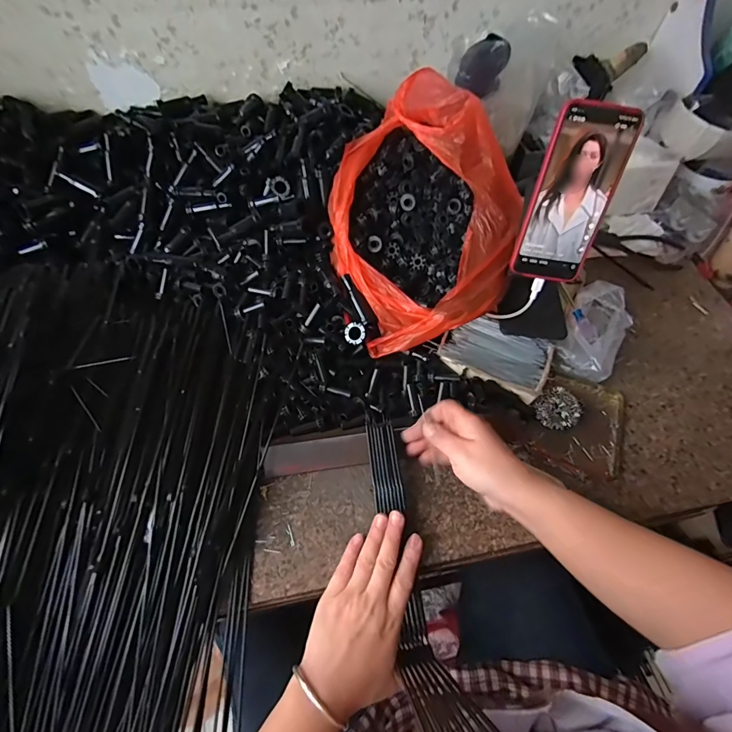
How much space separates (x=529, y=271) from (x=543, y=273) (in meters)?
0.016

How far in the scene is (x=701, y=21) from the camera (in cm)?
58.1

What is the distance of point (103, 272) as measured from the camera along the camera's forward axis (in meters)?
0.509

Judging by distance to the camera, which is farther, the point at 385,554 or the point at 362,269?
the point at 362,269

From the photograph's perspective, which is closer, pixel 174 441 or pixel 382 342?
pixel 174 441

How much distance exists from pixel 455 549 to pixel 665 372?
0.371 m

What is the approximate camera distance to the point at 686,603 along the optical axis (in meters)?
0.284

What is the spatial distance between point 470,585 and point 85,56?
0.877 m

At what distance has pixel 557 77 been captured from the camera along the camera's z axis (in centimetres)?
56.7

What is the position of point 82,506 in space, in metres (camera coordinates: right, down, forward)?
(-0.257, 0.128, 0.356)

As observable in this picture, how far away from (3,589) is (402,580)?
0.328 meters

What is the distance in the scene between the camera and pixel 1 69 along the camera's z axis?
52.7 cm

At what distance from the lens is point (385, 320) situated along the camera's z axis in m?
0.460

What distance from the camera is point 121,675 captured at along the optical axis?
0.309 metres

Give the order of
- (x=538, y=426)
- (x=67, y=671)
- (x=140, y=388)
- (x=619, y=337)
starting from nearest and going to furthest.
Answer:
(x=67, y=671), (x=140, y=388), (x=538, y=426), (x=619, y=337)

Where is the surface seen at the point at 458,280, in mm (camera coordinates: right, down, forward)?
(102, -92, 435)

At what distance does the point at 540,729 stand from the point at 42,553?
16.34 inches

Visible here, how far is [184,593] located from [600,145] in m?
0.565

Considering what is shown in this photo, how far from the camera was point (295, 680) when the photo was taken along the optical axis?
1.013 ft

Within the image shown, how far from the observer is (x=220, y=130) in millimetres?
558

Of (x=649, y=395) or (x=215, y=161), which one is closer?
(x=649, y=395)

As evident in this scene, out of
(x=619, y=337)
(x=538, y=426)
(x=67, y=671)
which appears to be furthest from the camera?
(x=619, y=337)

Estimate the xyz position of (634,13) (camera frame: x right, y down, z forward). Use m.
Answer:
(0.414, -0.543, 0.627)
